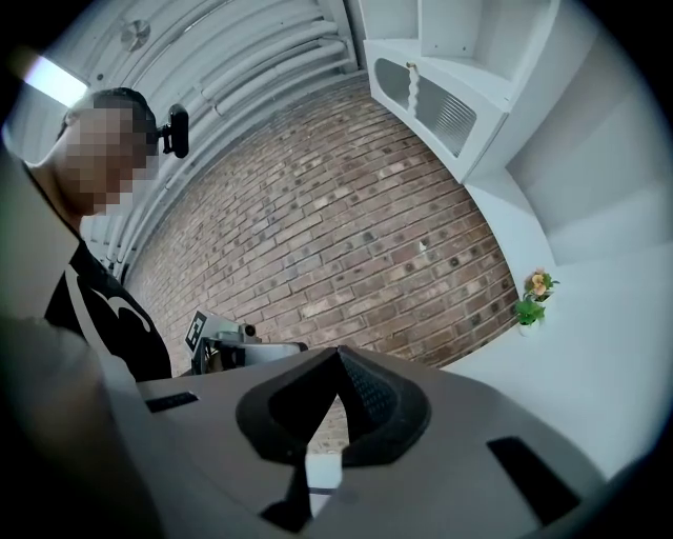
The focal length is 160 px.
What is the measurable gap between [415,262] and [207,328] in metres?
0.613

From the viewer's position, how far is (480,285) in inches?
19.29

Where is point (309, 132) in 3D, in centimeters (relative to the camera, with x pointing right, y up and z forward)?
(-16.5, 80.0, 75.6)

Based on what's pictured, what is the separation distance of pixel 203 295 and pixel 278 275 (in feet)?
1.891

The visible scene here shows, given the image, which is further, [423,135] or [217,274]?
[217,274]

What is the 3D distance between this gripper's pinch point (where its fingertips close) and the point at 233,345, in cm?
15.1

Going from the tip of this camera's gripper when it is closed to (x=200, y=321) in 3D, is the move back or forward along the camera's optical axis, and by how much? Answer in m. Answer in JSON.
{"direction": "forward", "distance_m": 0.066}

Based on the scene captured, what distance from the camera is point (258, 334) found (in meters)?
0.675

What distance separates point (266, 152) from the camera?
0.812 metres

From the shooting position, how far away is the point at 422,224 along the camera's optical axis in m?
0.568

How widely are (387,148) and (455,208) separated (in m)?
0.419

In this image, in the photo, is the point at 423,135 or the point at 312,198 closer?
the point at 423,135

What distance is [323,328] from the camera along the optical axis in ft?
2.002

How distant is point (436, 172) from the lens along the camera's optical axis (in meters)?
0.572

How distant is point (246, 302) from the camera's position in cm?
70.8

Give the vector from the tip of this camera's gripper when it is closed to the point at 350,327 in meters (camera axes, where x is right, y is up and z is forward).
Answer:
(0.055, -0.170, 0.481)

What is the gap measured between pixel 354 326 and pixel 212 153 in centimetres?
171.3

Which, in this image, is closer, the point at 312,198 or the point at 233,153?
the point at 312,198

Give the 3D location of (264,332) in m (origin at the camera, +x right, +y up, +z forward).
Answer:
(-0.338, -0.288, 0.668)

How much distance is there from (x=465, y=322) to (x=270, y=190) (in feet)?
3.507

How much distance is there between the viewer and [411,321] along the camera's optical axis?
0.539 meters

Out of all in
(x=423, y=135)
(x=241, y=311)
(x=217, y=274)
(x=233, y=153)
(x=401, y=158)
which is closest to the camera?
(x=423, y=135)

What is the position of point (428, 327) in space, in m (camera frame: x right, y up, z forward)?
(0.332, -0.215, 0.522)

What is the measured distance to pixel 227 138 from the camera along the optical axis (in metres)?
0.933

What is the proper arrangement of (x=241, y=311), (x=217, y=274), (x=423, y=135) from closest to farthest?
(x=423, y=135)
(x=241, y=311)
(x=217, y=274)

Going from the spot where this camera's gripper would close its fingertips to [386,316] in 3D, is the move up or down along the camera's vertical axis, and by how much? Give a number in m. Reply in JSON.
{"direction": "down", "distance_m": 0.120}

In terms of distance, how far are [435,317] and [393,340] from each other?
0.582ft
